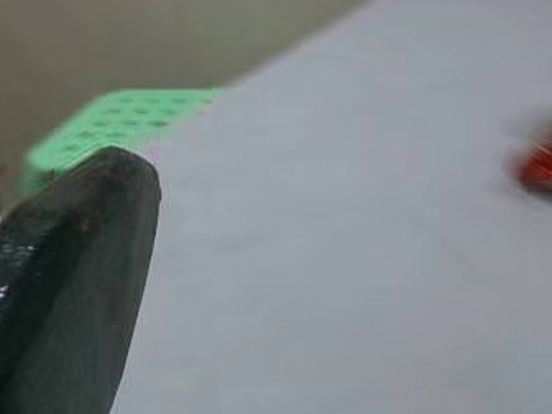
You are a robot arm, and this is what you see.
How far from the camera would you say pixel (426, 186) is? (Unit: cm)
That's 33.5 cm.

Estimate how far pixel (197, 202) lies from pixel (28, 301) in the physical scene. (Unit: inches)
Approximately 10.7 in.

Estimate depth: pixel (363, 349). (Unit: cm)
The depth is 23.4 cm.

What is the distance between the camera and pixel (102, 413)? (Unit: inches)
The depth is 3.3 in.

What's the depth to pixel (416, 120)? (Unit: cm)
Maybe 41.3 cm.

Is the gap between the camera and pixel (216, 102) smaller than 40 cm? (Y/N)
N

